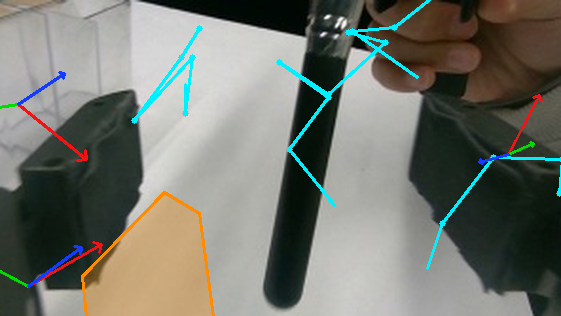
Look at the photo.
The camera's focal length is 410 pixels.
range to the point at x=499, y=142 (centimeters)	8.5
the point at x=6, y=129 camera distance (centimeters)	19.6
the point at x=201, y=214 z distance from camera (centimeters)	23.8
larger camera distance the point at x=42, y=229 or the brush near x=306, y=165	brush near x=306, y=165
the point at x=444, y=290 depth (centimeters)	22.8
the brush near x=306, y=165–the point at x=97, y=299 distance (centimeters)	12.9
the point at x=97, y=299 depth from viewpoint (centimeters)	18.3
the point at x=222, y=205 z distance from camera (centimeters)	24.8
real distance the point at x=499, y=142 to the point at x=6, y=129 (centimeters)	21.3
